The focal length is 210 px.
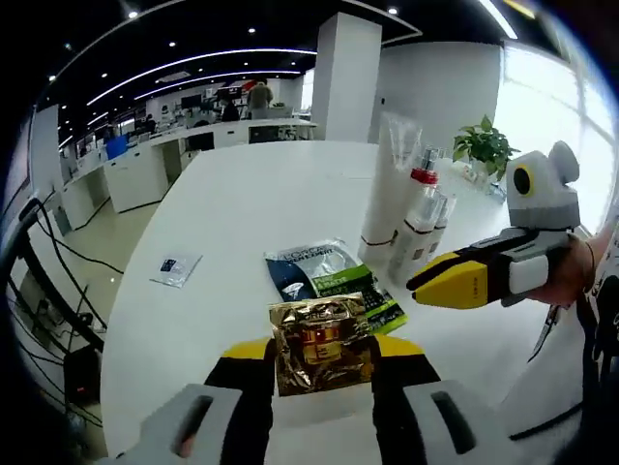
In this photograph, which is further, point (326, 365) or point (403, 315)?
point (403, 315)

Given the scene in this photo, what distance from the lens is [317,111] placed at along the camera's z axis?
2389 millimetres

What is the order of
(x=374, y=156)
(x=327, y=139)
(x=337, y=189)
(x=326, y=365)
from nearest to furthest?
(x=326, y=365)
(x=337, y=189)
(x=374, y=156)
(x=327, y=139)

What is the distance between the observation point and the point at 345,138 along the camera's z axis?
2434 mm

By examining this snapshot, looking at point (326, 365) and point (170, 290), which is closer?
point (326, 365)

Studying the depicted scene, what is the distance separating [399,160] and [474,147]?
95.8cm

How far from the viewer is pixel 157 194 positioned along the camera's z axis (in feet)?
5.826

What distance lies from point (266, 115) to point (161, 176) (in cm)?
184.7

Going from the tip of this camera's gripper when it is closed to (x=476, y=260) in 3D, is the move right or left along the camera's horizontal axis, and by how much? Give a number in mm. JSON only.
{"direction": "right", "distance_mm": 106}

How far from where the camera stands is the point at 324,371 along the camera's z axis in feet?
0.344

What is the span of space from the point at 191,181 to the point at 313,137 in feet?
8.005

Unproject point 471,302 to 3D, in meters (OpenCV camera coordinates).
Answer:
(0.091, 0.034, 0.093)

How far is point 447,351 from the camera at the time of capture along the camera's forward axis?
0.164m

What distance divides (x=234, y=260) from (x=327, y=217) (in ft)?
0.569

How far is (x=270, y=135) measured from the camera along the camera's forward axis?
2.451m

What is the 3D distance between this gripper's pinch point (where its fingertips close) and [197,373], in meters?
0.123

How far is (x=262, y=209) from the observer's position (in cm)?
35.8

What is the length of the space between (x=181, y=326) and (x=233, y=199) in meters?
0.288

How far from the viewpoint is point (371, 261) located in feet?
0.845

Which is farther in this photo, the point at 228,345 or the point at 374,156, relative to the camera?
the point at 374,156

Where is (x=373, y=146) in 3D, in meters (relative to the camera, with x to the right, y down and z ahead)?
(0.307, -0.547, 1.015)

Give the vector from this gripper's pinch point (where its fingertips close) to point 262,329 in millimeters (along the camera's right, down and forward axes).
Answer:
(-51, 31, 56)

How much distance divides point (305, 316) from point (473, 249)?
135 millimetres

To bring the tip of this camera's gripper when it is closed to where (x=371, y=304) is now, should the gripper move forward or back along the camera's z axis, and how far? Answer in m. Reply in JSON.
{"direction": "forward", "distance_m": 0.086}

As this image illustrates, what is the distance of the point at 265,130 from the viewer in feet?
7.752

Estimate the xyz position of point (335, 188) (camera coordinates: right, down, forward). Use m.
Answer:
(0.038, -0.131, 0.459)

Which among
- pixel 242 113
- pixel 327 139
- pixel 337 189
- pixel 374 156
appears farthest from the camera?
pixel 242 113
